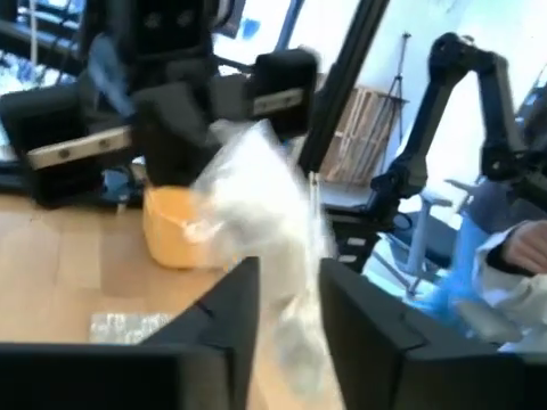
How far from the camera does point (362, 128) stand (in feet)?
12.061

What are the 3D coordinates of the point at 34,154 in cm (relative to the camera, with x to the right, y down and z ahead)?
(-11.6, -2.5, 17.2)

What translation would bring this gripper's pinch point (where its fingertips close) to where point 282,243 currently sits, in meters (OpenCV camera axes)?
(-0.001, -0.007, 0.015)

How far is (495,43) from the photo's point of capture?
3009 mm

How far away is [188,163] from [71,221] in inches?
14.83

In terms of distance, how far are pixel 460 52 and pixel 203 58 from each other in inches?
25.92

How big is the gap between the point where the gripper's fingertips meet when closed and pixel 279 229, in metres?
0.019

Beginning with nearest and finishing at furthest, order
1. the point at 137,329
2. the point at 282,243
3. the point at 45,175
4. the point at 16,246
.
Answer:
the point at 282,243 → the point at 45,175 → the point at 137,329 → the point at 16,246

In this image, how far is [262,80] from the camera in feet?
0.774

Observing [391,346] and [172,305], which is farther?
[172,305]

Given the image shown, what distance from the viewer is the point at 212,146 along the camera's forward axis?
178 millimetres

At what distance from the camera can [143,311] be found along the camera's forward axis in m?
0.391

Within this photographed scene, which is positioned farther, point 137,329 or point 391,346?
point 137,329

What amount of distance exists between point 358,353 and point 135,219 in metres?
0.522

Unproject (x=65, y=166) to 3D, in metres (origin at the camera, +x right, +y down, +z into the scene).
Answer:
(-0.110, -0.020, 0.189)

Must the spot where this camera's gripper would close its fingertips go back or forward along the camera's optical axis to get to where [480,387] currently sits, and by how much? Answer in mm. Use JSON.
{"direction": "back", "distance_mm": 68}

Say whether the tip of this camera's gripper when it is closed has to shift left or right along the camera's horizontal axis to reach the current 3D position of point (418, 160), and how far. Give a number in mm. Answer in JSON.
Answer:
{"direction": "right", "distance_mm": 300}

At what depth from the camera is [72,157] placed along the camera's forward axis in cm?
18.5

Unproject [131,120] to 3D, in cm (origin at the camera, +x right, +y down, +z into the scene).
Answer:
(-7.4, -4.4, 18.9)

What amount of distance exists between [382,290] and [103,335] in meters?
0.339

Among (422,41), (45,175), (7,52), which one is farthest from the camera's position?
(422,41)

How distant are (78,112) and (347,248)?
2.234ft

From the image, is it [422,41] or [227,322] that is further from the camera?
[422,41]

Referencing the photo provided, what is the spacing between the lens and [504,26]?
2935 mm

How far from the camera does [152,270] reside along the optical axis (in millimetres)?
457

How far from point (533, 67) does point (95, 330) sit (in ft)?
11.842

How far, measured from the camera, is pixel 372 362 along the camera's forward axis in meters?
0.070
